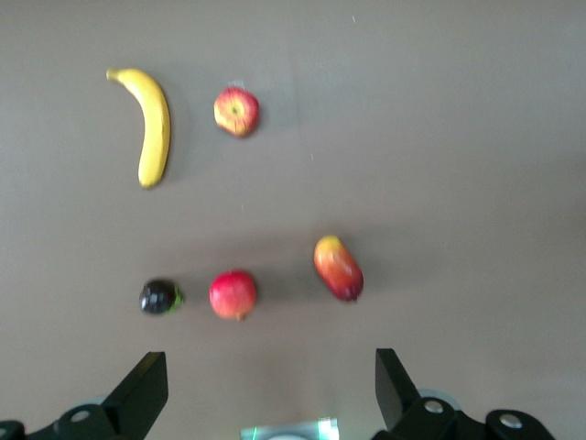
Q: Depth check: which is nearer the camera, the spot at pixel column 472, row 366 or the spot at pixel column 548, row 123?
A: The spot at pixel column 548, row 123.
Q: i need the depth for the spot at pixel column 213, row 358
(in millimeters) A rough figure will do. Don't use digits.
A: Six hundred seventy-eight millimetres.
Q: Please tell me the depth of the spot at pixel column 42, row 332 as seen from the camera. (in millimeters) A rough figure will do. Don't use digits.
A: Six hundred sixty-one millimetres.
Q: How far is the spot at pixel column 431, row 75 from me, looking through this camera, in millimeters? A rough figure will do. Don't use digits.
A: Five hundred seventy-three millimetres.
Q: Give the depth of the spot at pixel column 103, row 104 relative to the camera. (in millimeters) A rough figure will do. Don't use digits.
A: Five hundred seventy-six millimetres.
